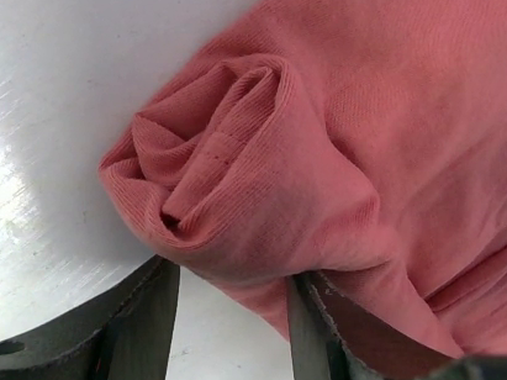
L/R of the cloth @ (417,123) w.r.t. gripper: Right
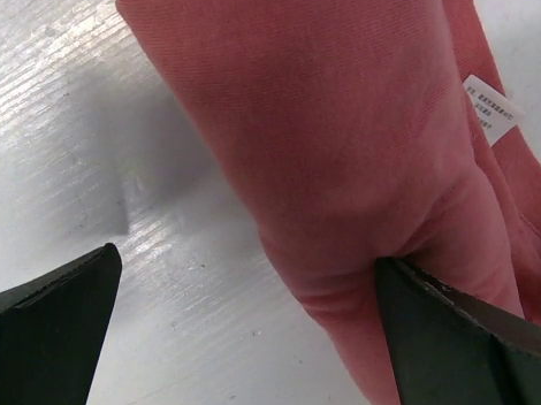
L/R of the cloth @ (315,48) w.r.t. gripper: Right
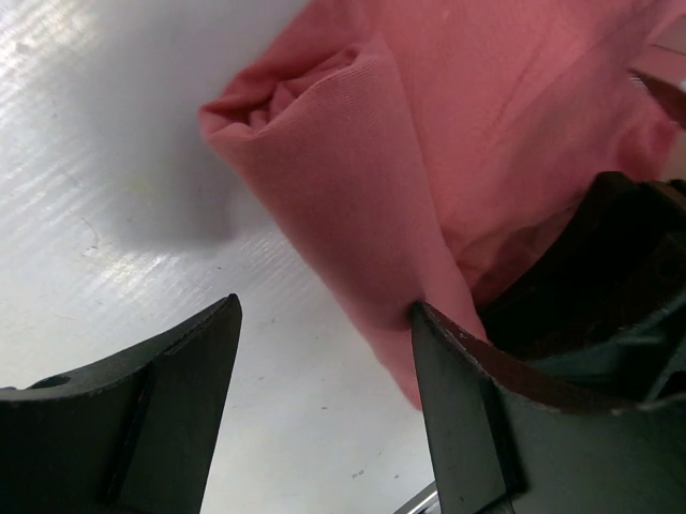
L/R of the cloth @ (430,209) w.r.t. gripper: Right
